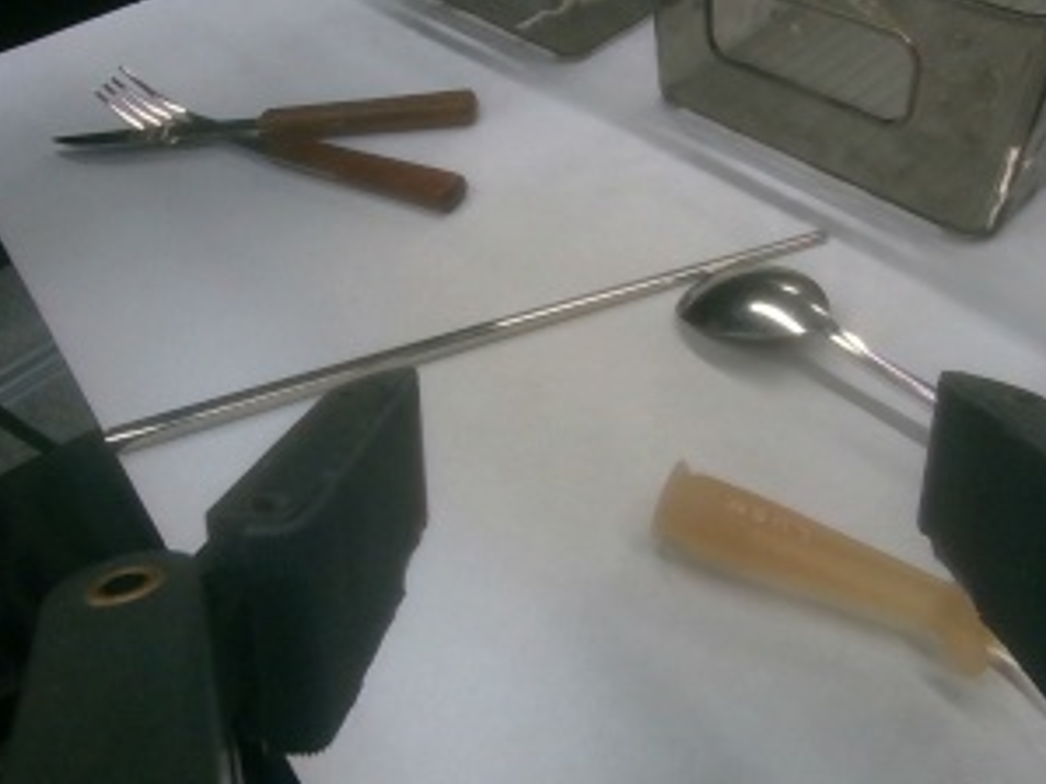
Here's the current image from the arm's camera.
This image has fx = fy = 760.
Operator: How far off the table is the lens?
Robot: 181 mm
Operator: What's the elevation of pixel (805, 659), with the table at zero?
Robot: 0 mm
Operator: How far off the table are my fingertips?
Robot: 90 mm
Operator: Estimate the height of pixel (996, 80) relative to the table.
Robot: 58 mm
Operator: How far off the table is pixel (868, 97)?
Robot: 38 mm
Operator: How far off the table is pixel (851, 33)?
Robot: 58 mm
